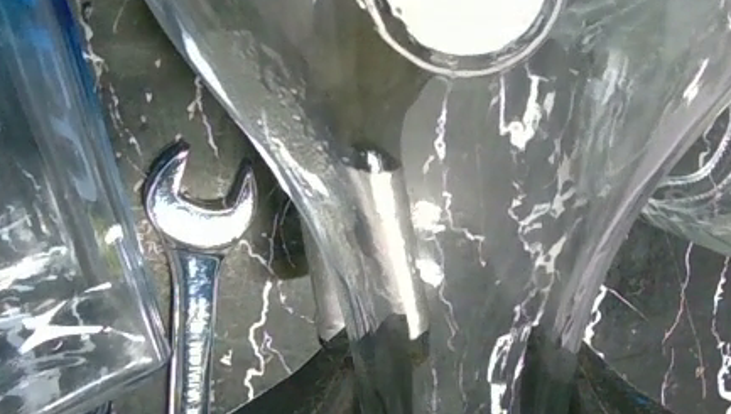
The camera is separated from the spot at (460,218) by 9 cm.
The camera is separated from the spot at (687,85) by 9 cm.
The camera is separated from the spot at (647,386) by 36 cm.
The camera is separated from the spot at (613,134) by 9 cm.
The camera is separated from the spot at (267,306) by 27 cm.
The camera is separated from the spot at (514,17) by 9 cm.
